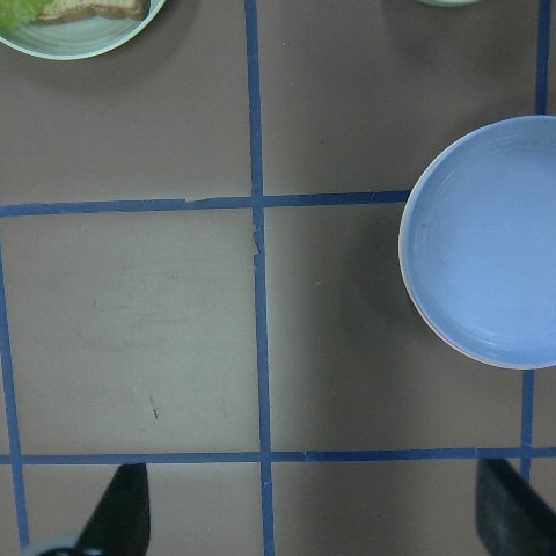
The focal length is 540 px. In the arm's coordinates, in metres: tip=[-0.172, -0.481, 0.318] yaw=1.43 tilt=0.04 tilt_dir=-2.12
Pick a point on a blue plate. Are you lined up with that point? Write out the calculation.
Blue plate: pixel (517, 242)
Going straight down, the gripper lands at: (296, 307)
Error right in the image ≈ 0.191 m
Error up in the image ≈ 0.055 m
Image right, in the arm's axes = (cos(yaw), sin(yaw)) = (cos(1.43), sin(1.43)) = (0.140, 0.990)
Image up, in the arm's axes = (-sin(yaw), cos(yaw)) = (-0.990, 0.140)
Move = error right × image right + error up × image up = 0.191 × (0.140, 0.990) + 0.055 × (-0.990, 0.140) = (-0.028, 0.197) m
New position = tip + move = (-0.172, -0.481) + (-0.028, 0.197) = (-0.200, -0.284) m
Length of the move = √((-0.028)² + 0.197²) = 0.199 m
Lined up (within 0.02 m)? 0.199 ≥ 0.02, so no
